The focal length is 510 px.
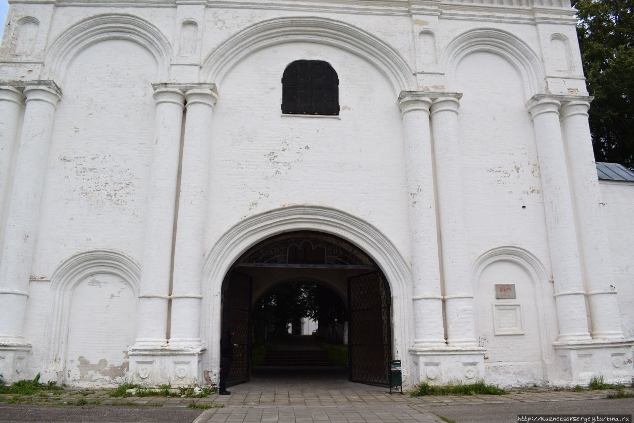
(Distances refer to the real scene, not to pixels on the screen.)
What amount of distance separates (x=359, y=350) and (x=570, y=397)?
4373 mm

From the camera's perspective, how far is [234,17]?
10961 millimetres

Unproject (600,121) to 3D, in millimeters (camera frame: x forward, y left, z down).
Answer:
(18094, -10086, -3198)

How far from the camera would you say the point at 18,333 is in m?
9.09

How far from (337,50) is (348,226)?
4046 mm

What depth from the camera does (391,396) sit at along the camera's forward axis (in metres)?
9.02

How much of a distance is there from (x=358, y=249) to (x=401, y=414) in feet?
13.2

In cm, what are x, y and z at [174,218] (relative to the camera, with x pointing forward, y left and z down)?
(979, 274, 13)

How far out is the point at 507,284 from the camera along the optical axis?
1023 centimetres

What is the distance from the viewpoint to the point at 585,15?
17594 mm

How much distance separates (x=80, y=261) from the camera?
377 inches

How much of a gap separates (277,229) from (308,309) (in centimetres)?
1701

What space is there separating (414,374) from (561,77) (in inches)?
282

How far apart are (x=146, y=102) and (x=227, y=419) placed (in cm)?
675

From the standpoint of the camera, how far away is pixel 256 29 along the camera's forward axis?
10891 millimetres

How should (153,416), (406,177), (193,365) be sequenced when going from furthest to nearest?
(406,177) → (193,365) → (153,416)

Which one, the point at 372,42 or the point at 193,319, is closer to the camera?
the point at 193,319

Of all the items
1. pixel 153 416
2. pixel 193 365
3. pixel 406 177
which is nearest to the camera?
pixel 153 416

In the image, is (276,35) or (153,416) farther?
(276,35)

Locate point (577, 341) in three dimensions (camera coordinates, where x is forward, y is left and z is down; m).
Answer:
(9.61, -4.93, 2.46)

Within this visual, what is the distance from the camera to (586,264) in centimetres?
1026

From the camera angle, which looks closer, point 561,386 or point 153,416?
point 153,416

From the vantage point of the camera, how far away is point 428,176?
33.3 ft
